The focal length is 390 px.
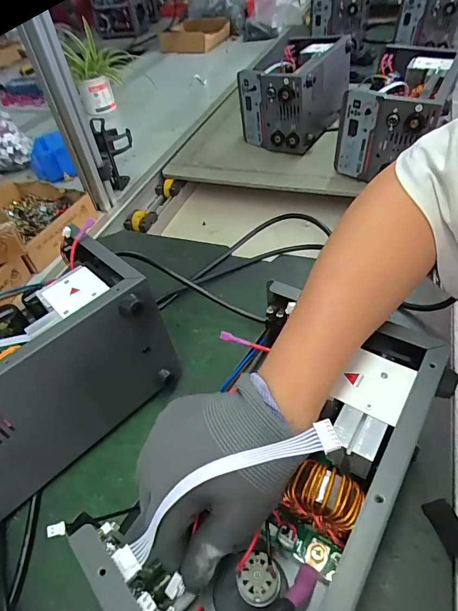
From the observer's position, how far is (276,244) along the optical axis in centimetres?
64.1

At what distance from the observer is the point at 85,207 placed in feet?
2.397

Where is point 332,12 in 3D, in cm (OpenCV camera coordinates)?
(34.3, -96.8, 130.0)

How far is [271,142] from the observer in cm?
90.3

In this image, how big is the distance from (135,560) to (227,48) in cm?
185.5

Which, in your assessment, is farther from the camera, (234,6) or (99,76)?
(234,6)

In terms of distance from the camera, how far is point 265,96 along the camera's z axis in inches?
32.54

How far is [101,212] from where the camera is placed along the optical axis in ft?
2.571

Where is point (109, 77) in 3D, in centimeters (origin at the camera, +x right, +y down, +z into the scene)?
(-33.7, -64.1, 111.0)

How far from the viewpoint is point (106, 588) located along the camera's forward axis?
0.222 m

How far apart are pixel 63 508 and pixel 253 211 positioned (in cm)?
67.6

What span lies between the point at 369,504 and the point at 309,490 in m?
0.043

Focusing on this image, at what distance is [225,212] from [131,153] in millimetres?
270

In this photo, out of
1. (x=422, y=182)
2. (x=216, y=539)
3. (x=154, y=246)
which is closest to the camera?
(x=216, y=539)

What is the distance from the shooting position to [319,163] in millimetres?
862

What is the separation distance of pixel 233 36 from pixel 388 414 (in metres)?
1.821

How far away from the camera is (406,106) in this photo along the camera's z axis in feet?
2.134

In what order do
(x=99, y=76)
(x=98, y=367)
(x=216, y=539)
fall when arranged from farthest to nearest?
(x=99, y=76)
(x=98, y=367)
(x=216, y=539)

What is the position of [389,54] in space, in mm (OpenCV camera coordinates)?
(344, -537, 843)

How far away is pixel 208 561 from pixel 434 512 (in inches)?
9.17

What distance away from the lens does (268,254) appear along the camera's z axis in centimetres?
63.5

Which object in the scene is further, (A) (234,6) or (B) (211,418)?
(A) (234,6)

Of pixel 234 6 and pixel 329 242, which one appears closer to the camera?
pixel 329 242
